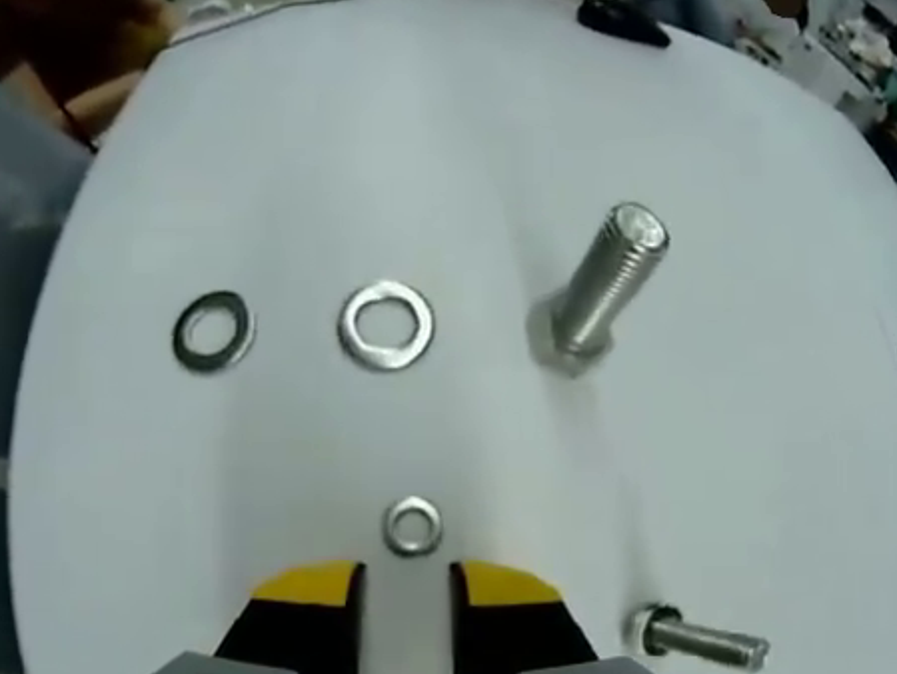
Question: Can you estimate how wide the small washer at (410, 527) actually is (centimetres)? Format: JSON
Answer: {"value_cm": 1.9}

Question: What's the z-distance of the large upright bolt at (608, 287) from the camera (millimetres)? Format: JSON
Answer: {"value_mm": 104}

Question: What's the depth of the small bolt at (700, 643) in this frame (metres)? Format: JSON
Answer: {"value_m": 0.079}

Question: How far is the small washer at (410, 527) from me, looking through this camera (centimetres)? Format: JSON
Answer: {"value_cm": 12.6}

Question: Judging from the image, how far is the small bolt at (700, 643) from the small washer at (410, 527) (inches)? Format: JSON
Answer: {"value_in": 3.9}

